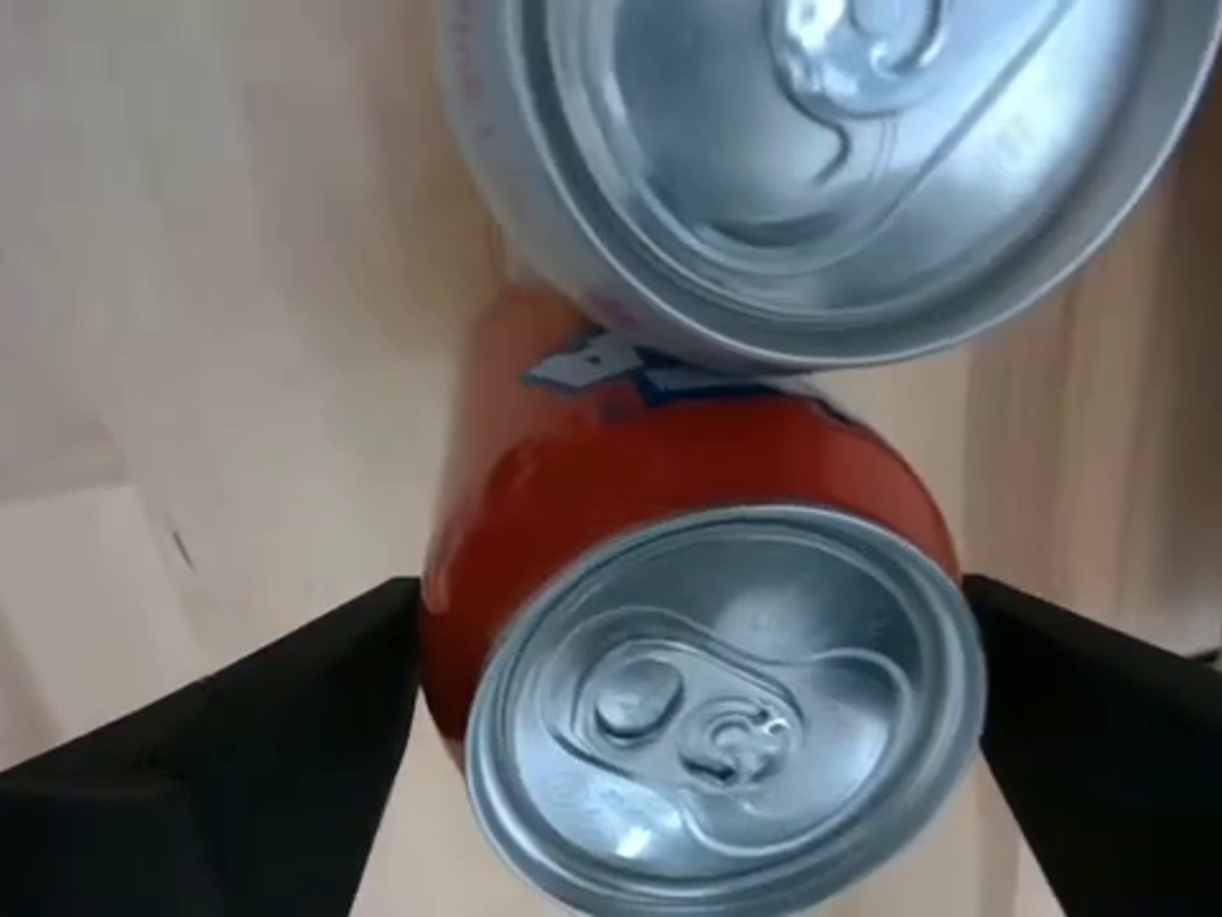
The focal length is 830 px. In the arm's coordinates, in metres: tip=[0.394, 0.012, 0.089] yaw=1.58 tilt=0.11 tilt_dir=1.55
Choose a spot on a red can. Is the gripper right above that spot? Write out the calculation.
Red can: pixel (701, 666)
Where the gripper would land: (699, 605)
Gap right in the image ~ -0.005 m
Gap up in the image ~ 0.007 m, after correcting for the viewing angle (in raw pixels, the point is below the landing spot)
Image right, in the arm's axes = (cos(yaw), sin(yaw)) = (cos(1.58), sin(1.58)) = (-0.009, 1.000)
Image up, in the arm's axes = (-sin(yaw), cos(yaw)) = (-1.000, -0.009)
Move = gap right * image right + gap up * image up = -0.005 * (-0.009, 1.000) + 0.007 * (-1.000, -0.009) = (-0.007, -0.005) m
New position = tip + move = (0.394, 0.012) + (-0.007, -0.005) = (0.387, 0.007) m
Distance to move = sqrt((-0.007)**2 + (-0.005)**2) = 0.009 m
Lined up (within 0.02 m)? 0.009 < 0.02, so yes
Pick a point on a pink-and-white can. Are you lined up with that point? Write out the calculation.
Pink-and-white can: pixel (828, 128)
Where the gripper would land: (699, 605)
Gap right in the image ~ 0.008 m
Gap up in the image ~ 0.058 m
Image right, in the arm's axes = (cos(yaw), sin(yaw)) = (cos(1.58), sin(1.58)) = (-0.009, 1.000)
Image up, in the arm's axes = (-sin(yaw), cos(yaw)) = (-1.000, -0.009)
Move = gap right * image right + gap up * image up = 0.008 * (-0.009, 1.000) + 0.058 * (-1.000, -0.009) = (-0.058, 0.007) m
New position = tip + move = (0.394, 0.012) + (-0.058, 0.007) = (0.336, 0.019) m
Distance to move = sqrt((-0.058)**2 + 0.007**2) = 0.058 m
Lined up (within 0.02 m)? 0.058 >= 0.02, so no
